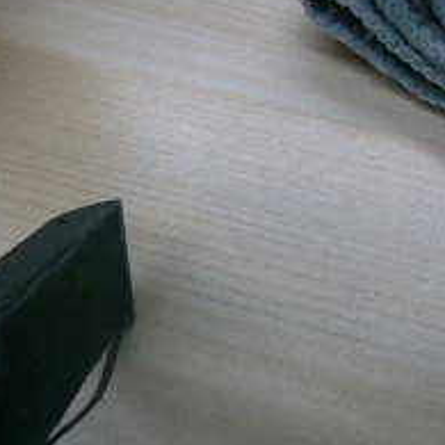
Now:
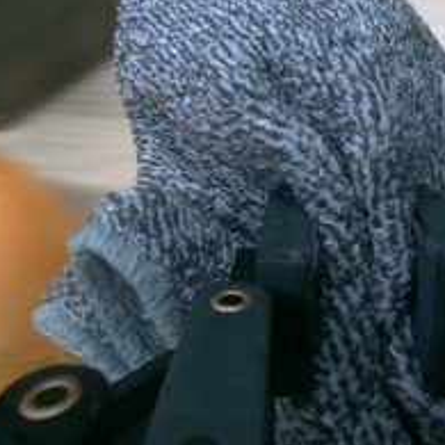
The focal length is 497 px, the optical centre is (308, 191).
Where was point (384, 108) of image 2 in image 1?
out of view
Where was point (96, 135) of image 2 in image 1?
out of view
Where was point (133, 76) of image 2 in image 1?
moved
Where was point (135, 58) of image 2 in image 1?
moved
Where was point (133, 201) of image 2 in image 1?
moved
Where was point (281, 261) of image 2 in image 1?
moved
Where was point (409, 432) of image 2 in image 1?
out of view
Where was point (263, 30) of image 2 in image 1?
out of view
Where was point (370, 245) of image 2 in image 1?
moved
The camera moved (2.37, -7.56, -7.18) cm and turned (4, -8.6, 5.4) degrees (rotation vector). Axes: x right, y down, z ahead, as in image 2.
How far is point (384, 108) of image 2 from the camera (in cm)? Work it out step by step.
Same point in image 1: out of view, so can't triangulate
Depth: about 9.0 cm
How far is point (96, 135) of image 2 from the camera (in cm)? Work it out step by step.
Same point in image 1: out of view, so can't triangulate
Depth: about 27.4 cm
